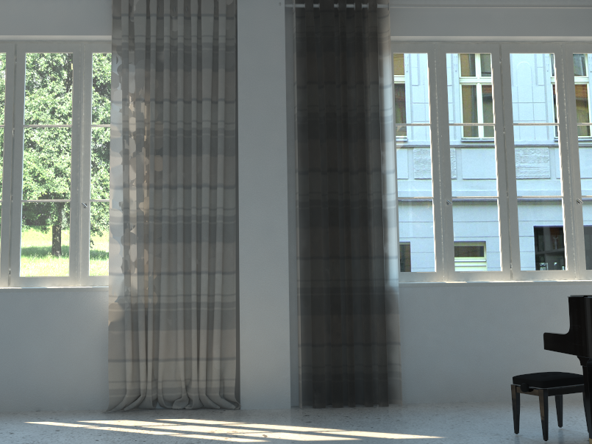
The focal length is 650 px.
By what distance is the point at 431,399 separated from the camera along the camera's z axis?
198 inches

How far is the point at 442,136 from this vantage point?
17.6 feet

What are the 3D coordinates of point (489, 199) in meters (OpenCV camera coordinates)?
(1.57, -0.18, 5.33)

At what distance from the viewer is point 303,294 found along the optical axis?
5031 millimetres

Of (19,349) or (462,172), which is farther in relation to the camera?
(462,172)

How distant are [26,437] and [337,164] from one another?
291 cm

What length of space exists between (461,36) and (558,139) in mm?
1163

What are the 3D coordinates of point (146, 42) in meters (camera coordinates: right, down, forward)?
(-1.18, -1.43, 5.15)

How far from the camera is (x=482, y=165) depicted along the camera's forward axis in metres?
5.36

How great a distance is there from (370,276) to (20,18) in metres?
3.44

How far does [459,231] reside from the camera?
17.4 ft

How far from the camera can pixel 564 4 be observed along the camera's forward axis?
215 inches

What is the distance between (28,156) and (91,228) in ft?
2.51

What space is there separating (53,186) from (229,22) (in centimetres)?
192

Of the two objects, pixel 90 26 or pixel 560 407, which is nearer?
pixel 560 407

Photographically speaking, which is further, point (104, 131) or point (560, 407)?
point (104, 131)

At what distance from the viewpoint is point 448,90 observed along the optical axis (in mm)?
5416

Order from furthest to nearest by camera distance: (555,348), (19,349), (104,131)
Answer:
(104,131)
(19,349)
(555,348)

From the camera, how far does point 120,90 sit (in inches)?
201

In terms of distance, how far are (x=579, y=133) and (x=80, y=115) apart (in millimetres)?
4065

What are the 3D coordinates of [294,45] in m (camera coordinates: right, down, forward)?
(-0.01, -1.39, 5.15)

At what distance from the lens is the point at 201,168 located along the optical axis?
5.05 meters

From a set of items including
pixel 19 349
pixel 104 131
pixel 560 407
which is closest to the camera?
pixel 560 407
